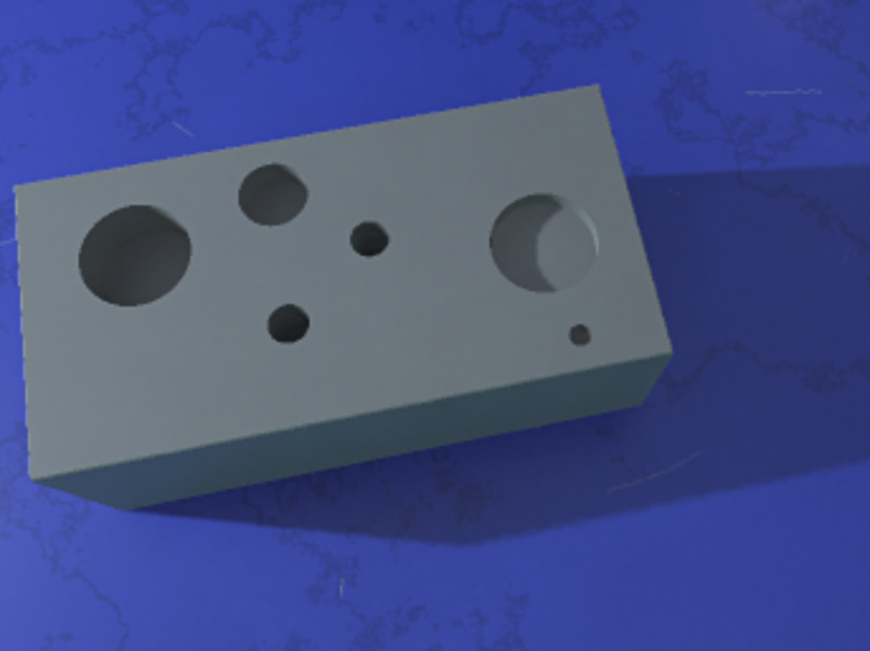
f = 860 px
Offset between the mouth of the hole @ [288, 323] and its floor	1.9 cm
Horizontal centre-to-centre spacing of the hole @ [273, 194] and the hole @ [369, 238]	3.2 cm
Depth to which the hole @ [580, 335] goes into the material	0.4 cm
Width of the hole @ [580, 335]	0.6 cm
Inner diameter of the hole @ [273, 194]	2.0 cm
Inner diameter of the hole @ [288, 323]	1.2 cm
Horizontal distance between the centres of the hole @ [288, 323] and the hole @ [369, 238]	3.4 cm
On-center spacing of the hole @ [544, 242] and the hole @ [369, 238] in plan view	5.0 cm
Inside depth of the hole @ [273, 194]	1.0 cm
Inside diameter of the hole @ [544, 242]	3.1 cm
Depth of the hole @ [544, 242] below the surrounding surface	0.6 cm
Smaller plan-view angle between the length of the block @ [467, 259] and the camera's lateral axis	10 deg
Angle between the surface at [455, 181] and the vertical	90 deg
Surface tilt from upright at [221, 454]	1 deg
